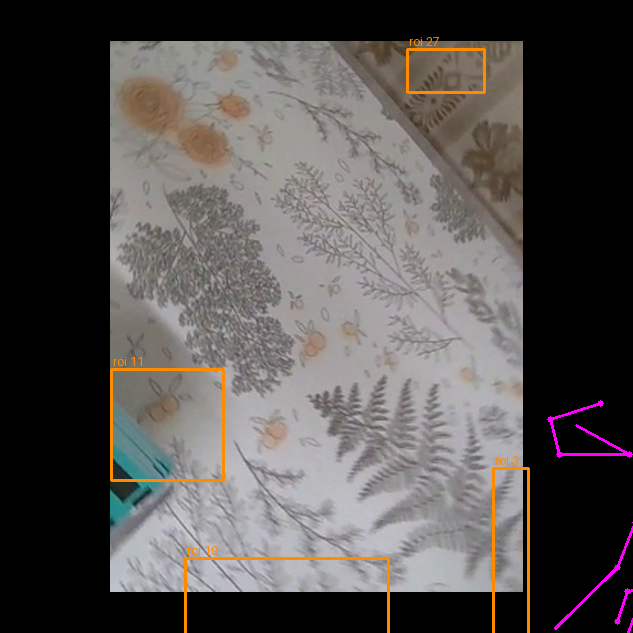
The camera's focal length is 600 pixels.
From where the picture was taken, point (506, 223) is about 47.2 cm away.
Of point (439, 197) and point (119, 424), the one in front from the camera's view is point (119, 424).
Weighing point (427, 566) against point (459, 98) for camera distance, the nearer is point (427, 566).
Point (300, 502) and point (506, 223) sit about 27.5 cm from each other.
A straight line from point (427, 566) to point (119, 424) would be 20.9 cm long.
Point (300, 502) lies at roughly 32.9 cm from the camera.
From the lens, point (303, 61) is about 42.7 cm away.
